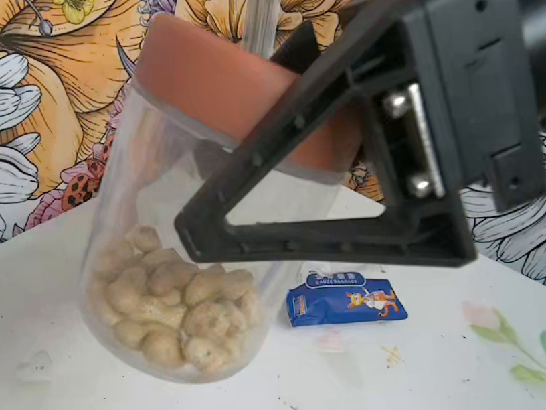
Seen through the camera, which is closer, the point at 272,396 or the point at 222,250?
the point at 222,250

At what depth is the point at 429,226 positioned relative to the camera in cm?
13.0

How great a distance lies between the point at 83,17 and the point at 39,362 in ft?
1.155

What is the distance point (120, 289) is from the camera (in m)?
0.161

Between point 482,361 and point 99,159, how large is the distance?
0.522 metres

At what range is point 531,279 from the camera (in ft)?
2.288

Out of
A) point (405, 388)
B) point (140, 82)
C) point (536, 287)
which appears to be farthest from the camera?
point (536, 287)

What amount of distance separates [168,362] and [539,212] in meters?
0.649

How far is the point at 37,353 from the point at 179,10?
45.1cm

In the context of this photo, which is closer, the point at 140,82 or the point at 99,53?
the point at 140,82

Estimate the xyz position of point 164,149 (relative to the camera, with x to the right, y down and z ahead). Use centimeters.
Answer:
(-3.6, -1.7, 14.8)

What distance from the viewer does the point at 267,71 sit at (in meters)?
0.133

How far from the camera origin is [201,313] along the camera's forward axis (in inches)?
6.26

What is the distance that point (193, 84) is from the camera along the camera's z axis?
13.5 cm

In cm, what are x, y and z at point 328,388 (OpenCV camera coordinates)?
(5.2, 16.8, 43.3)

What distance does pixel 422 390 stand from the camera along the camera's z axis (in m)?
0.456

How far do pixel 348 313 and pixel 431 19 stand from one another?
16.00 inches

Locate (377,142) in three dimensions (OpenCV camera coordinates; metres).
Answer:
(0.028, -0.016, 0.132)

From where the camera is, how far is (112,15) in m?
0.536

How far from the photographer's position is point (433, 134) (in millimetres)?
121

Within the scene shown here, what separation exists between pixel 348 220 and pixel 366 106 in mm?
31

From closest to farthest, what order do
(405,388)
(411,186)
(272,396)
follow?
(411,186), (272,396), (405,388)

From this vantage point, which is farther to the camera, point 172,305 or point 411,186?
point 172,305
